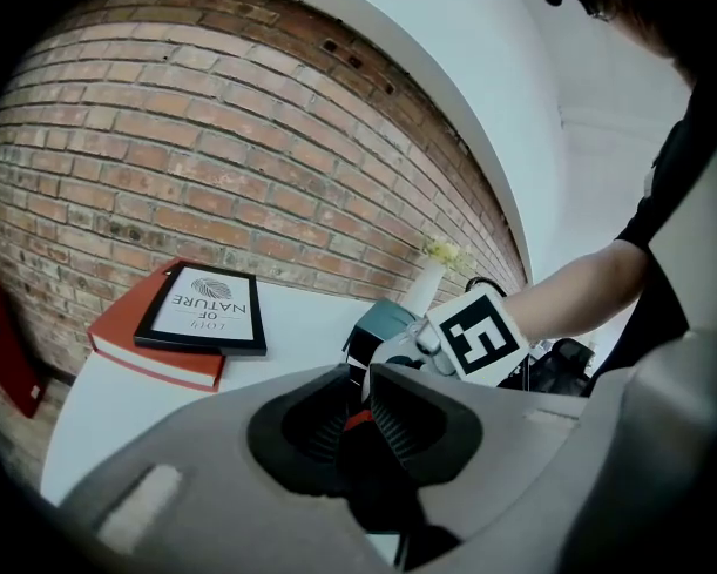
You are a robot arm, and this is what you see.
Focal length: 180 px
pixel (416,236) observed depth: 0.616 m
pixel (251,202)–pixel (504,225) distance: 1.356 m
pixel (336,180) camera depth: 0.402 m
